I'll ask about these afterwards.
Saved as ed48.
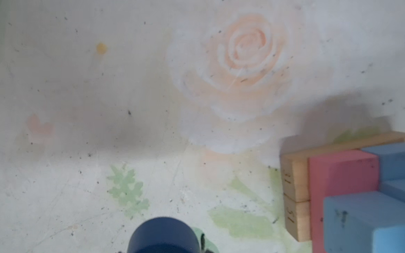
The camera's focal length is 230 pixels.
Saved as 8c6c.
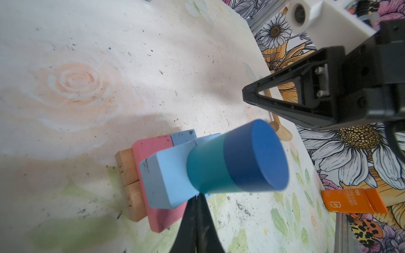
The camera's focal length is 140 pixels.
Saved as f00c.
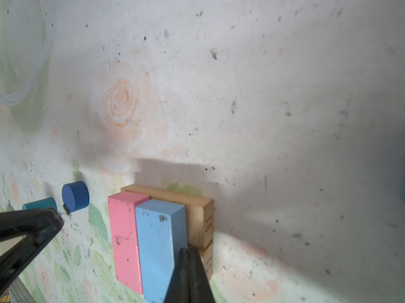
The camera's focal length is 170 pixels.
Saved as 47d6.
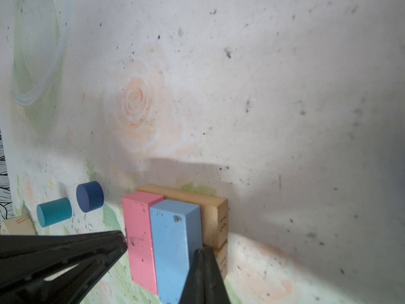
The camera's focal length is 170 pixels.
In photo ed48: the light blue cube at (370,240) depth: 4 inches
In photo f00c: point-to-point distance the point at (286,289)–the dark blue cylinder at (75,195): 8 inches
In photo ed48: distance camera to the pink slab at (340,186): 5 inches
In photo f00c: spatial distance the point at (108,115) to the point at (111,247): 5 inches
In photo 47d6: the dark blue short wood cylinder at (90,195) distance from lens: 7 inches
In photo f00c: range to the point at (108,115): 6 inches
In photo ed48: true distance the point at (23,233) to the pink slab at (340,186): 7 inches
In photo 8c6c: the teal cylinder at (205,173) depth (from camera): 3 inches
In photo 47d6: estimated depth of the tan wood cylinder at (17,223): 14 inches
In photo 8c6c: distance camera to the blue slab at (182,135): 5 inches
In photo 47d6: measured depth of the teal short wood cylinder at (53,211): 9 inches
